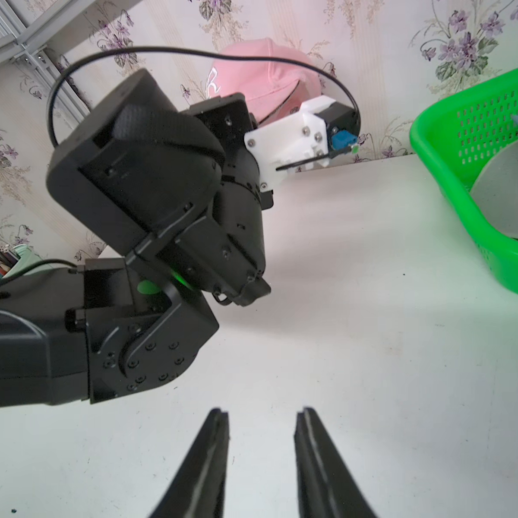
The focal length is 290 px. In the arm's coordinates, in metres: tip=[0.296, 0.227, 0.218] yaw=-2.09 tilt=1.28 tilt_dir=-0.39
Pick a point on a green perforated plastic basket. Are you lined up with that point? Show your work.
Green perforated plastic basket: pixel (465, 128)
Going straight down, the gripper lands at: (364, 513)
Gap right in the picture ≈ 0.222 m
Gap up in the picture ≈ 0.342 m
Picture right, in the arm's axes = (cos(yaw), sin(yaw)) = (cos(-2.09), sin(-2.09)) = (-0.496, -0.868)
Picture up, in the arm's axes = (-sin(yaw), cos(yaw)) = (0.868, -0.496)
Move = gap right × picture right + gap up × picture up = 0.222 × (-0.496, -0.868) + 0.342 × (0.868, -0.496) = (0.187, -0.362) m
Target = tip + move = (0.296, 0.227) + (0.187, -0.362) = (0.483, -0.135) m
Length of the move = √(0.187² + (-0.362)²) = 0.407 m
Lined up (within 0.02 m)? 0.407 ≥ 0.02, so no
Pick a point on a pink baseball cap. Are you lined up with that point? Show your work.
Pink baseball cap: pixel (274, 85)
Going straight down, the gripper lands at: (364, 513)
Gap right in the picture ≈ 0.016 m (as if seen from straight overhead; perspective puts the point's pixel left of the landing spot)
Gap up in the picture ≈ 0.337 m
Picture right, in the arm's axes = (cos(yaw), sin(yaw)) = (cos(-2.09), sin(-2.09)) = (-0.496, -0.868)
Picture up, in the arm's axes = (-sin(yaw), cos(yaw)) = (0.868, -0.496)
Move = gap right × picture right + gap up × picture up = 0.016 × (-0.496, -0.868) + 0.337 × (0.868, -0.496) = (0.285, -0.181) m
Target = tip + move = (0.296, 0.227) + (0.285, -0.181) = (0.581, 0.046) m
Length of the move = √(0.285² + (-0.181)²) = 0.338 m
Lined up (within 0.02 m)? 0.338 ≥ 0.02, so no
